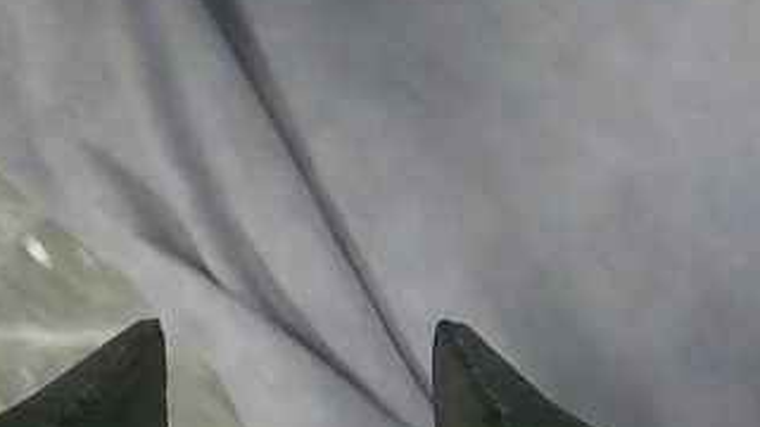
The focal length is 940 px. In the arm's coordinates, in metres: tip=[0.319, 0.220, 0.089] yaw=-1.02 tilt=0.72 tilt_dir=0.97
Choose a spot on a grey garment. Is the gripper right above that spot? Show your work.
Grey garment: pixel (604, 17)
Where the gripper would land: (415, 241)
Gap right in the image ~ 0.039 m
Gap up in the image ~ 0.051 m
Image right, in the arm's axes = (cos(yaw), sin(yaw)) = (cos(-1.02), sin(-1.02)) = (0.523, -0.852)
Image up, in the arm's axes = (-sin(yaw), cos(yaw)) = (0.852, 0.523)
Move = gap right * image right + gap up * image up = 0.039 * (0.523, -0.852) + 0.051 * (0.852, 0.523) = (0.064, -0.007) m
New position = tip + move = (0.319, 0.220) + (0.064, -0.007) = (0.383, 0.213) m
Length of the move = sqrt(0.064**2 + (-0.007)**2) = 0.064 m
Lined up (within 0.02 m)? 0.064 >= 0.02, so no
